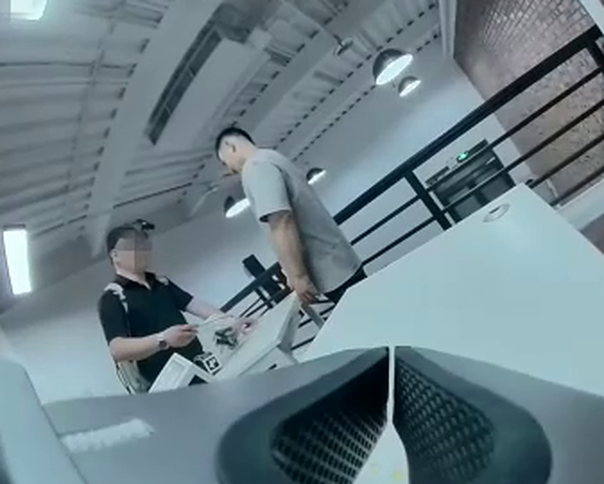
Input: Give me the range from the camera to the surface at (x=418, y=449).
(1) 0.05 metres
(2) 0.08 metres
Output: (2) 0.08 metres
Input: What's the depth to the surface at (x=205, y=239)?
(1) 4.63 metres
(2) 1.45 metres
(3) 2.60 metres
(4) 0.81 metres
Output: (1) 4.63 metres
Input: In this picture, how far from the camera is the surface at (x=570, y=15)?
(1) 2.42 metres
(2) 0.76 metres
(3) 4.31 metres
(4) 1.35 metres
Output: (2) 0.76 metres
